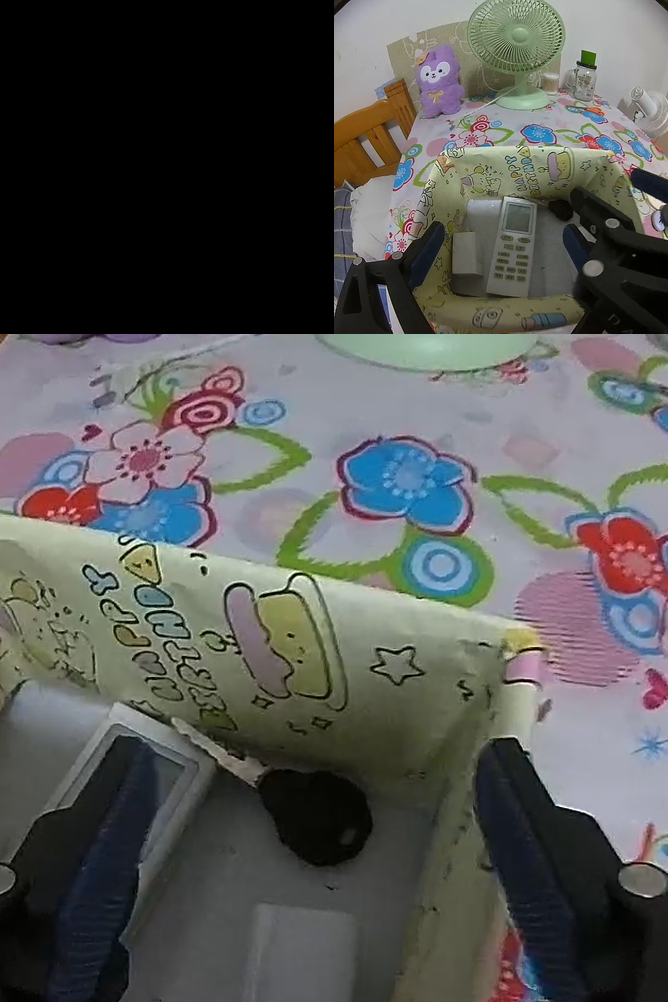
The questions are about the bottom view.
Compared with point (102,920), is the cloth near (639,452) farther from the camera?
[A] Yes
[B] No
A
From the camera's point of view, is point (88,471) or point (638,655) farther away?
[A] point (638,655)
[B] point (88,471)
B
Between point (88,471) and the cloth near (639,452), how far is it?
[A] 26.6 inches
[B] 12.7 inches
B
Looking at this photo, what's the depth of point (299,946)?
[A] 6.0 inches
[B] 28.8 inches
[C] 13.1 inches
A
